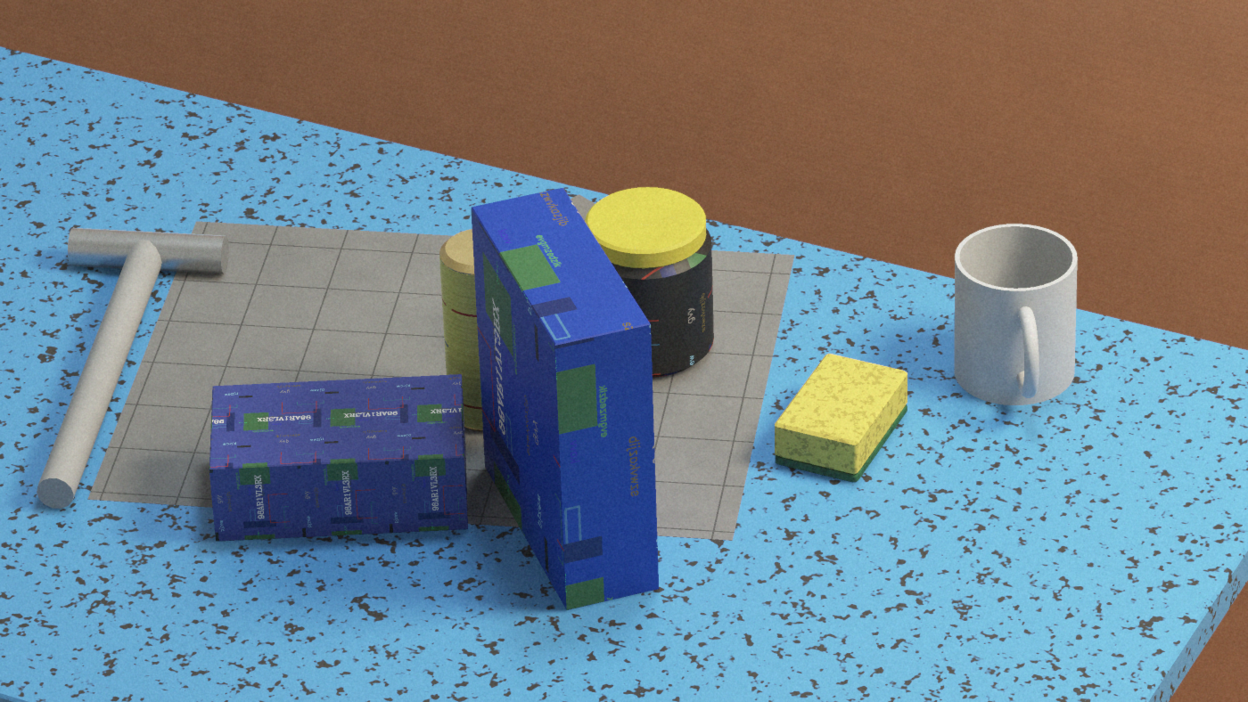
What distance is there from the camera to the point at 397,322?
3.654 metres

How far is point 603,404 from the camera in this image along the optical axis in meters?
3.296

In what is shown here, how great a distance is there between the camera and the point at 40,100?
12.835 ft

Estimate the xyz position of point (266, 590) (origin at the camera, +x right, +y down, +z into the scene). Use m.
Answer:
(-0.231, 0.154, 3.403)

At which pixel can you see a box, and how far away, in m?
[338,458], 3.420 m

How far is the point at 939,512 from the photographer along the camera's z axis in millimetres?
3452

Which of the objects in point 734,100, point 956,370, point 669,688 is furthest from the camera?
point 734,100

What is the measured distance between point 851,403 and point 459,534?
0.278 metres

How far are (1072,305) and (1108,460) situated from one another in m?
0.112

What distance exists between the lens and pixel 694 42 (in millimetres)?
4037

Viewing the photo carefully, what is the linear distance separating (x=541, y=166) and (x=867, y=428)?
756 mm

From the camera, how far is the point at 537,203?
339.2cm

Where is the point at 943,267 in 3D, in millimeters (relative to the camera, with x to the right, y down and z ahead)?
(245, -64, 4043)

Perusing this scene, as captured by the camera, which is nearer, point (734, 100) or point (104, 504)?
point (104, 504)

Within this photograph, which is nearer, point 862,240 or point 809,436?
point 809,436

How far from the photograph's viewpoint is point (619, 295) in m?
3.301

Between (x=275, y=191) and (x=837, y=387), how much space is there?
1.653 feet

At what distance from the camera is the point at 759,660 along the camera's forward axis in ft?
10.916

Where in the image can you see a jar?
(661,268)
